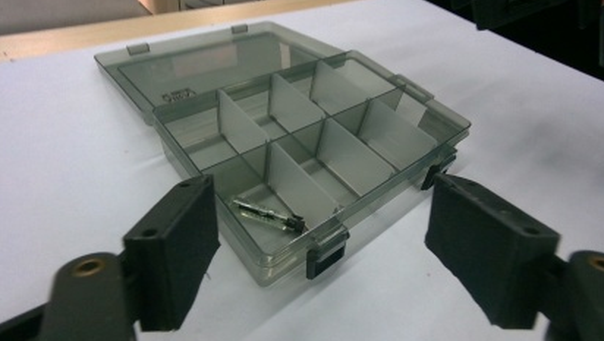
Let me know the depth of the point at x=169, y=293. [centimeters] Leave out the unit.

6.7

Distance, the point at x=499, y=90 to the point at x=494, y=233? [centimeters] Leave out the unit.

38.1

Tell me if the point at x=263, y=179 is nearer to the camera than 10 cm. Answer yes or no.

No.

